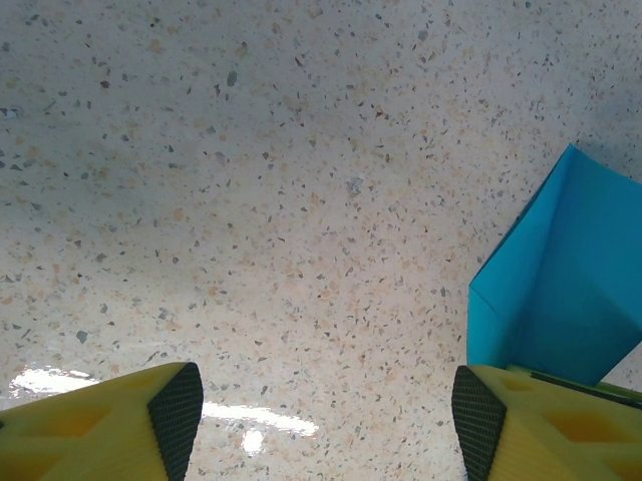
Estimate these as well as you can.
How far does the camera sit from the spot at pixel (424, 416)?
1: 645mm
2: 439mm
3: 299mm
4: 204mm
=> 4: 204mm
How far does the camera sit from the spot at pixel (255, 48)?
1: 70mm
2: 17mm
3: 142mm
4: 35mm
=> 3: 142mm
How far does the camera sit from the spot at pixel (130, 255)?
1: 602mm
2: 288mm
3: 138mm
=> 3: 138mm
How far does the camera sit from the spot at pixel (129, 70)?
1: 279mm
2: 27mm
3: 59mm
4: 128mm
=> 4: 128mm
